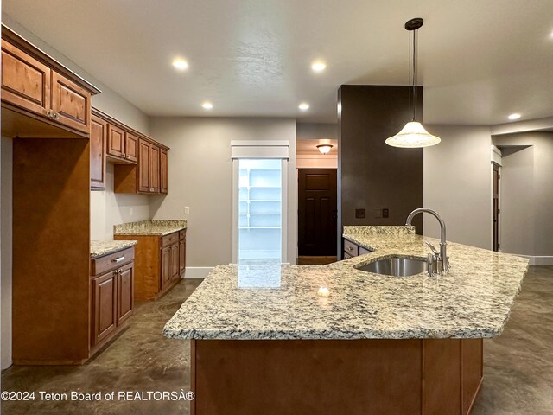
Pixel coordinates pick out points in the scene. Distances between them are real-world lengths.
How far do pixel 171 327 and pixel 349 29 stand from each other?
2.58 meters

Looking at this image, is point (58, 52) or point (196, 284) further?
point (196, 284)

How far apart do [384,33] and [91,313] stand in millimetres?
3376

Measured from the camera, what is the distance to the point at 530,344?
2693mm

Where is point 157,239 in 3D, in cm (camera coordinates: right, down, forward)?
(-153, 42, 377)

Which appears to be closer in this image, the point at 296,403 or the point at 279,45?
the point at 296,403

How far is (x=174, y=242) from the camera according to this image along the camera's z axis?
4312 millimetres

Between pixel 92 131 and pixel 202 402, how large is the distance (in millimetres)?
2762

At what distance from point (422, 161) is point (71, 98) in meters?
3.65

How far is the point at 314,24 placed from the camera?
7.78 feet

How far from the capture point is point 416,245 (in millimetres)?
2617

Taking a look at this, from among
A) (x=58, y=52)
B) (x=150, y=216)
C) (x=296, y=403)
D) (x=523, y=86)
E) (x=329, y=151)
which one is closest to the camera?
(x=296, y=403)

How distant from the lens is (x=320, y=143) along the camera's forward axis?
19.6 feet

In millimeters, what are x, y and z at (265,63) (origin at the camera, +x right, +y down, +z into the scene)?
(-112, -1487, 3020)

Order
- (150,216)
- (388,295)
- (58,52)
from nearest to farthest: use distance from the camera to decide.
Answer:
(388,295) → (58,52) → (150,216)

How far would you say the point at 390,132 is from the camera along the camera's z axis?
3.61m

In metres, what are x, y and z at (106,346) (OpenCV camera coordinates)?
(-1.53, 1.25, 2.64)

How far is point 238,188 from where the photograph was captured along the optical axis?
4875mm

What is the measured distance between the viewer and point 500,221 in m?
6.10

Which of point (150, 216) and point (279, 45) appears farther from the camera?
point (150, 216)

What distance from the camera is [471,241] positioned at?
18.7 ft

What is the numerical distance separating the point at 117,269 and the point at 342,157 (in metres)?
2.73

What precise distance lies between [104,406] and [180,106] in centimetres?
377
